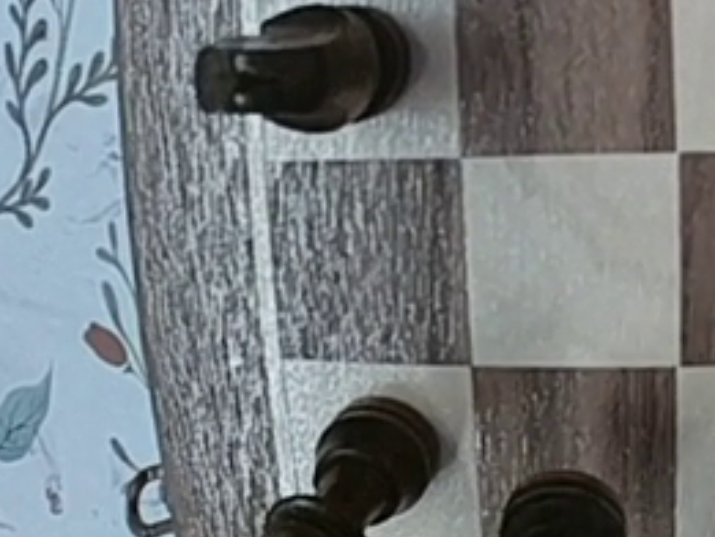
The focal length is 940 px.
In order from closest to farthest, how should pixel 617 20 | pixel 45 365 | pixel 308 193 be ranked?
1. pixel 617 20
2. pixel 308 193
3. pixel 45 365

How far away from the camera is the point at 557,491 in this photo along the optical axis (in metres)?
0.115

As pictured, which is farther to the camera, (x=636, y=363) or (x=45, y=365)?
(x=45, y=365)

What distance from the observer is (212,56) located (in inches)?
3.86

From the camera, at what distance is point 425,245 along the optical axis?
0.134m

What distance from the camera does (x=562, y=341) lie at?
0.428 feet

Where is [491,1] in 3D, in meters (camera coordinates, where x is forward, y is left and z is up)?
(0.122, -0.018, 0.036)

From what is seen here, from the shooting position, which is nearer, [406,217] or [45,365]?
[406,217]

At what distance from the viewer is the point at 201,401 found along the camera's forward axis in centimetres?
15.2

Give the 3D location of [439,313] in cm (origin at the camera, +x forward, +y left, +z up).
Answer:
(13.5, -1.2, -0.7)

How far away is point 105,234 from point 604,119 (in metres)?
0.102

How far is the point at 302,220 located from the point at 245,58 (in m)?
0.046

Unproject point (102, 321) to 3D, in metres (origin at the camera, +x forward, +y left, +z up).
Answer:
(0.185, 0.051, -0.011)

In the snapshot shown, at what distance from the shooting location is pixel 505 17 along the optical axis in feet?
0.401

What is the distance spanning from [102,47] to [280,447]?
0.081 metres

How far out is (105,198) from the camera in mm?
178

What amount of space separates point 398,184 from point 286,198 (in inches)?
0.70

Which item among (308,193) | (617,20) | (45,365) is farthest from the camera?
(45,365)

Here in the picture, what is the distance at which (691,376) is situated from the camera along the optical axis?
0.412 feet

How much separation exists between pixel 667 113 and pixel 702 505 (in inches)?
2.30

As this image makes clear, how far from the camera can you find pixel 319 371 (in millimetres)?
144

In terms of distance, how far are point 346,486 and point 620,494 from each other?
41 millimetres
